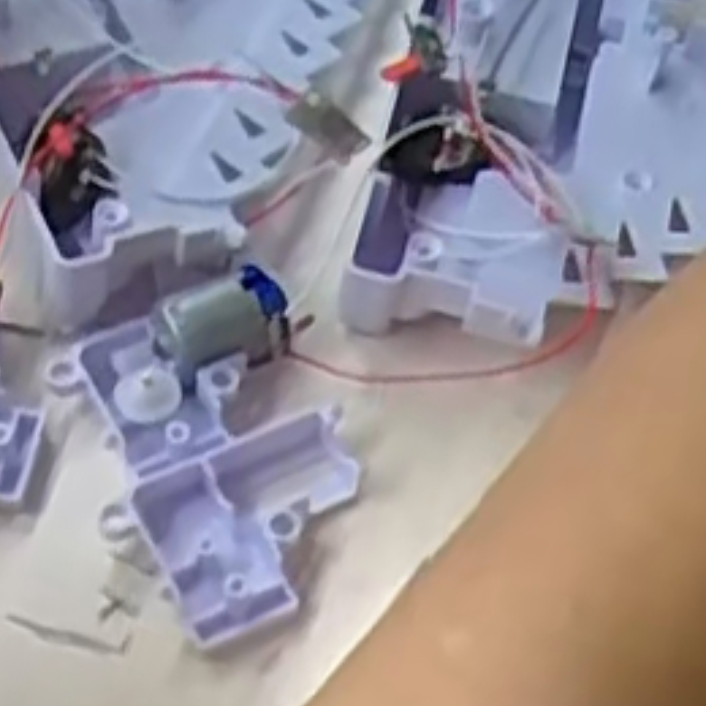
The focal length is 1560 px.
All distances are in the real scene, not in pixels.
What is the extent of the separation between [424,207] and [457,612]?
0.446 feet

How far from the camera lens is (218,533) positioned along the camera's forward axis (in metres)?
0.31

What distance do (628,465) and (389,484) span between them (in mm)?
83

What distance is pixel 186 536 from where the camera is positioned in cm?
31.4

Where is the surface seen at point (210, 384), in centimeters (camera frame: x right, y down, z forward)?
(-3.0, 0.7, 32.3)

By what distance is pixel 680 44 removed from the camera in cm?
37.0

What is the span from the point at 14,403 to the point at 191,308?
42mm

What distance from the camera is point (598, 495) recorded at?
24.8 centimetres

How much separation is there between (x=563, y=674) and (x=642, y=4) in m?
0.21

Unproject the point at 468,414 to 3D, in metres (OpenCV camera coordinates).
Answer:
(0.025, 0.013, 0.337)

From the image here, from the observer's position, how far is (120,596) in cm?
30.6

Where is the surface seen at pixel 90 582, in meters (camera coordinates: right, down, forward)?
(-0.052, 0.046, 0.308)

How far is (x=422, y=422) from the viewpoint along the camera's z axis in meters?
0.33

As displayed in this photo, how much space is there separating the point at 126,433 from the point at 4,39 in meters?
0.11

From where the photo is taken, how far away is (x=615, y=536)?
0.24m

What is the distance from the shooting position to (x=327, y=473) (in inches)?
12.56

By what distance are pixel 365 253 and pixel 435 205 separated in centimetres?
1.9

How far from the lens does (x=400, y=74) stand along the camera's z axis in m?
0.35
